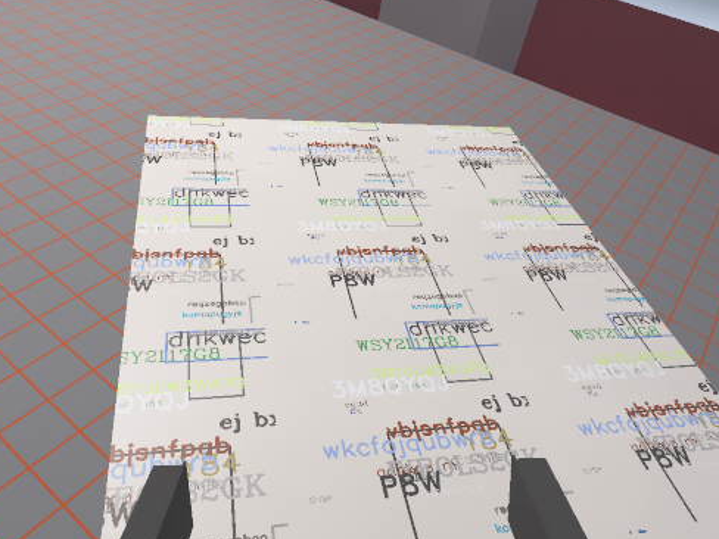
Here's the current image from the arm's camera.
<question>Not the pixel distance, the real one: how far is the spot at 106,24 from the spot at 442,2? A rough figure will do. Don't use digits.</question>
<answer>one hundred ninety-nine centimetres</answer>
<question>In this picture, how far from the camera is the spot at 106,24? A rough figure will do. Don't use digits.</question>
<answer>thirty-nine centimetres</answer>
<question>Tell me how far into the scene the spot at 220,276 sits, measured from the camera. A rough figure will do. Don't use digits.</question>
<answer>twenty-three centimetres</answer>
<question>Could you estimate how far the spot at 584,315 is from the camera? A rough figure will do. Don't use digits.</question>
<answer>twenty-five centimetres</answer>
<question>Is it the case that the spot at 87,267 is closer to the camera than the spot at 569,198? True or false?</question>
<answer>true</answer>
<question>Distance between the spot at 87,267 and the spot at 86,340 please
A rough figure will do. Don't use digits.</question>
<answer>four centimetres</answer>
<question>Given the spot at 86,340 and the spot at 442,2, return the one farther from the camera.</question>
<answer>the spot at 442,2</answer>
